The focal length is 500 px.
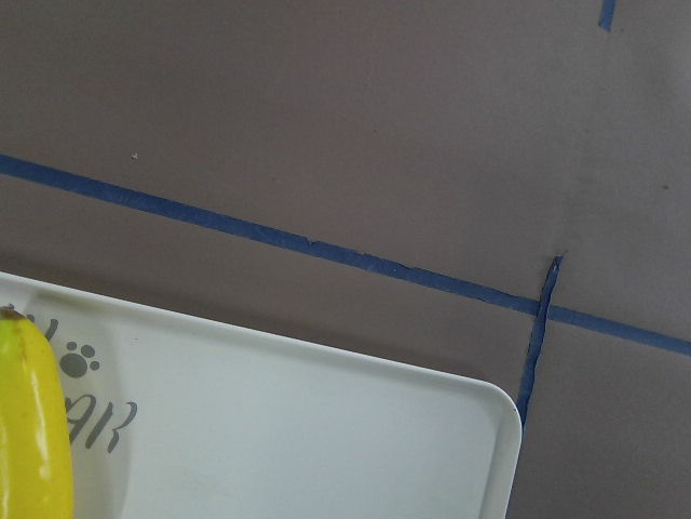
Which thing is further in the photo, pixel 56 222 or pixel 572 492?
pixel 572 492

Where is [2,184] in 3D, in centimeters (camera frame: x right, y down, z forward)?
(-18.5, -4.2, 26.9)

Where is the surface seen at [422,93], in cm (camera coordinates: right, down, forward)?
(5.0, -10.9, 32.6)

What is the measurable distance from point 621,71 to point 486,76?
10.9 cm

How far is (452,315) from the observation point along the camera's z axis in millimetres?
327

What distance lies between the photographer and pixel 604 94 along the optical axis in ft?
1.173

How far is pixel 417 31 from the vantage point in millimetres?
326

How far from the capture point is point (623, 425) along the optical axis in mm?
356

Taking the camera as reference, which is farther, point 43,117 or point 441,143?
point 441,143

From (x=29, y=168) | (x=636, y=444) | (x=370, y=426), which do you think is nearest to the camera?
(x=29, y=168)

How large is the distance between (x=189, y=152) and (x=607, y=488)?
0.358 meters

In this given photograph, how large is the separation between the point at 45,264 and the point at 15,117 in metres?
0.081

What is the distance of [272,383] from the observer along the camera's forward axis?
29.7 centimetres

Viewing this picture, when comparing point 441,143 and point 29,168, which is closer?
point 29,168

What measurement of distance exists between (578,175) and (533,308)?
0.099m

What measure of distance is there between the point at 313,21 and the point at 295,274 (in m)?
0.156

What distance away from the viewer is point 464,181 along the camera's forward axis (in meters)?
0.331

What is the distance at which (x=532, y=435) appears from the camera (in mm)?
339

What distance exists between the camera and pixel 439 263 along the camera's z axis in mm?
326

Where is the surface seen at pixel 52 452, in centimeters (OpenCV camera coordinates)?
(-14.3, 9.2, 24.3)

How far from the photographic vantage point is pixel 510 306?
13.27 inches

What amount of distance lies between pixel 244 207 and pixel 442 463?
20.3cm

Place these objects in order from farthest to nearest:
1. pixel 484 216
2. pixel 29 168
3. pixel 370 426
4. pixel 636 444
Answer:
pixel 636 444
pixel 484 216
pixel 370 426
pixel 29 168
